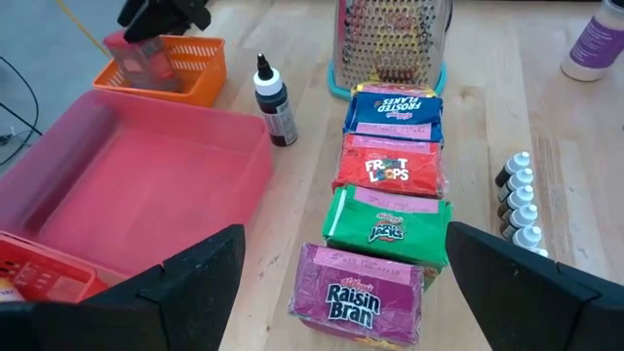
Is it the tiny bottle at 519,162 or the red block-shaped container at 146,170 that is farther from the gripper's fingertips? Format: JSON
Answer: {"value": "red block-shaped container"}
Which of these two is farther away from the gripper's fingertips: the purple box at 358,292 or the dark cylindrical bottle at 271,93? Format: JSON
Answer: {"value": "dark cylindrical bottle"}
